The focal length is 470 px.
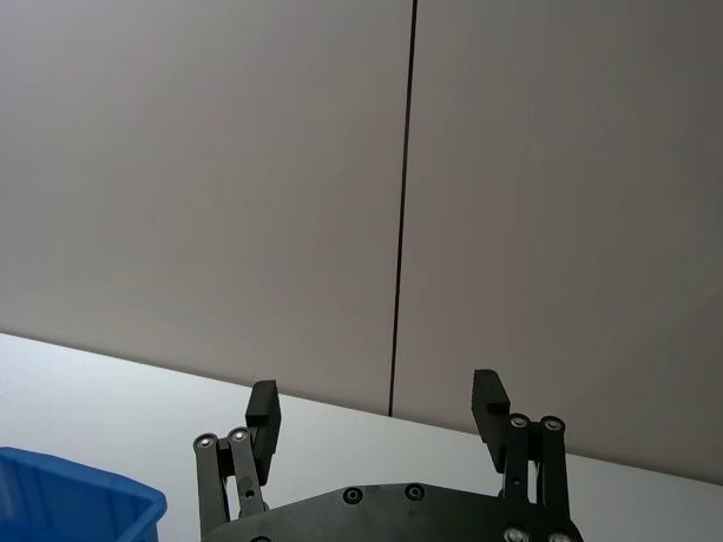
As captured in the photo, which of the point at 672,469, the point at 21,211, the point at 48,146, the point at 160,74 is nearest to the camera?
the point at 672,469

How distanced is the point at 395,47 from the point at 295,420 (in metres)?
0.434

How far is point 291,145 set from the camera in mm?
522

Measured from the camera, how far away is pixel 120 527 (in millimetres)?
371

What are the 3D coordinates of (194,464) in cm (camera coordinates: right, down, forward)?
(-17.8, 20.7, 49.2)

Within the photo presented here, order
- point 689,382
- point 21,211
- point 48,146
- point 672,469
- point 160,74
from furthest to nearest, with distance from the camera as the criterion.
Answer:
point 21,211 > point 48,146 > point 160,74 > point 672,469 > point 689,382

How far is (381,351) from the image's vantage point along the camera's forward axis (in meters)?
0.563

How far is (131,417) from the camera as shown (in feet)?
1.837

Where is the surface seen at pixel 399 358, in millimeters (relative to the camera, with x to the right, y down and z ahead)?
(45, 105, 558)

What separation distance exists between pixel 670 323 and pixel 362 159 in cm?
34.9

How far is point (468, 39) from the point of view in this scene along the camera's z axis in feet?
1.420

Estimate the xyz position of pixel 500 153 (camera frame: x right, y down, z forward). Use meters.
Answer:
(0.136, -0.115, 0.454)

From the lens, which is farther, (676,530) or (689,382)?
(689,382)

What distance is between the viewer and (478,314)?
510mm

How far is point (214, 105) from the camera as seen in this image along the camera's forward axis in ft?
1.763

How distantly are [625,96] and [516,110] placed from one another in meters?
0.092

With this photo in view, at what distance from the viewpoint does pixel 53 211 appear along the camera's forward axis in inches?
26.04

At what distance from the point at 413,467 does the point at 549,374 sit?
7.03 inches

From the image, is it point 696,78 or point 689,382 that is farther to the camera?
point 689,382

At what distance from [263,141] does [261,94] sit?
2.01 inches

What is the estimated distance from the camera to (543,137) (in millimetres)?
437

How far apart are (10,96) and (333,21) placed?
472 mm
